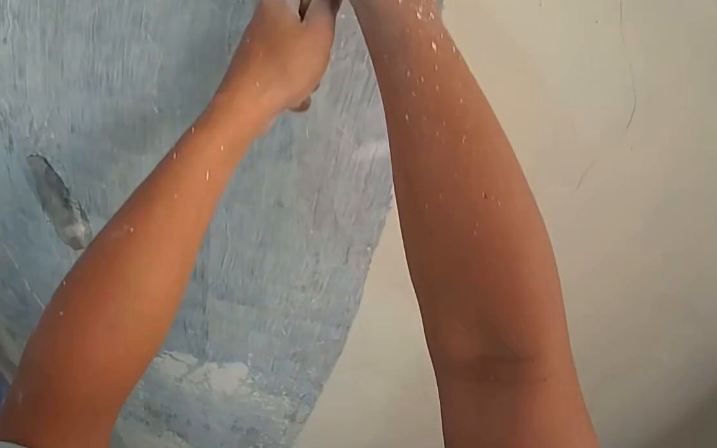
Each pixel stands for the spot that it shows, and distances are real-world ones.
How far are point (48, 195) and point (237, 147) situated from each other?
21.03 inches

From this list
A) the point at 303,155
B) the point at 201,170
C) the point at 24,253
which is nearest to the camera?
the point at 201,170

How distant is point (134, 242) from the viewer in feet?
0.66

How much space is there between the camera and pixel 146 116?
1.417 ft

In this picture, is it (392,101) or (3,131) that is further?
(3,131)

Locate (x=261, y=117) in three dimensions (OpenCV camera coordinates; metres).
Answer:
(-0.060, -0.067, 0.240)

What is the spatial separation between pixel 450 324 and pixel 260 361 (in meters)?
0.55

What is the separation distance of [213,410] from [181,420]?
0.525 feet

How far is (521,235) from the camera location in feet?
0.67

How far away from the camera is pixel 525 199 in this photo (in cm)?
21.5

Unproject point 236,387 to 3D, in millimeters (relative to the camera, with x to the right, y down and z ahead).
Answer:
(-238, 343, 746)

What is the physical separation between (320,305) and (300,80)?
1.296 feet

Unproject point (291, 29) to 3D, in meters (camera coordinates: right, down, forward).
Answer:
(-0.042, -0.131, 0.243)

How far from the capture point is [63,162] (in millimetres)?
484

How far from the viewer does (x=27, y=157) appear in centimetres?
48.6

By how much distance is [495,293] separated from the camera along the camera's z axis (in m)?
0.20

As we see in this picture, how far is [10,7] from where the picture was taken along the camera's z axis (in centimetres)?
33.7

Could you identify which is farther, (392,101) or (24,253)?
(24,253)

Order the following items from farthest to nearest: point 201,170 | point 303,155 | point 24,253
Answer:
point 24,253
point 303,155
point 201,170

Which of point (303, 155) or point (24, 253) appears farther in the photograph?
point (24, 253)

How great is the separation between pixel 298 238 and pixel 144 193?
1.014 feet

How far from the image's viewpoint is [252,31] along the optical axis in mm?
252

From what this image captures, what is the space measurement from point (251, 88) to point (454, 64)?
128 millimetres
